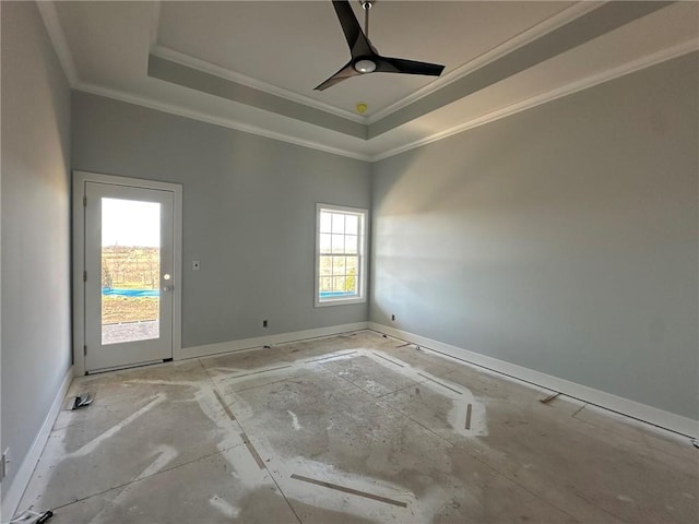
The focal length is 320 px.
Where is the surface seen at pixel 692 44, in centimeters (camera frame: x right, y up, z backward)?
(273, 173, -252)

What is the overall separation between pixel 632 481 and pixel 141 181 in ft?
16.9

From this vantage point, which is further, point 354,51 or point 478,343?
point 478,343

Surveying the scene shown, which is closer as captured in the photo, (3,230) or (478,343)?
(3,230)

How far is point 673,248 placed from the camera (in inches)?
105

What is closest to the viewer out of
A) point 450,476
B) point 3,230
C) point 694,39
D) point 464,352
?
point 3,230

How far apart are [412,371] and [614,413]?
191cm

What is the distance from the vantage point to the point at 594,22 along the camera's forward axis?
253cm

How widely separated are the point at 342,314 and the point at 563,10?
4586 mm

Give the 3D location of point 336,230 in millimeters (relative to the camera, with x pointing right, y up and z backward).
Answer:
(-221, 547, -5578)

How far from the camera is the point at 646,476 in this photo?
6.86 feet

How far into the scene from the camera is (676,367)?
264cm

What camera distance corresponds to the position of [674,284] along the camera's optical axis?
266 cm

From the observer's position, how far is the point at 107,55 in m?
2.89

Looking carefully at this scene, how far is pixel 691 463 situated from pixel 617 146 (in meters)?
2.60

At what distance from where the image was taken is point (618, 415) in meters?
2.87

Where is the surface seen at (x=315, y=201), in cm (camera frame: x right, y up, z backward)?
(-56, 98, -514)

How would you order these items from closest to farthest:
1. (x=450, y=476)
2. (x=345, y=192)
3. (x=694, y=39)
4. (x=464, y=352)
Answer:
(x=450, y=476), (x=694, y=39), (x=464, y=352), (x=345, y=192)

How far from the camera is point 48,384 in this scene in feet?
8.06

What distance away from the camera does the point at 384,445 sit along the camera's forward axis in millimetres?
2354

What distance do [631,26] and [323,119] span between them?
10.7 feet

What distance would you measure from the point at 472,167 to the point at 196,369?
13.9 ft
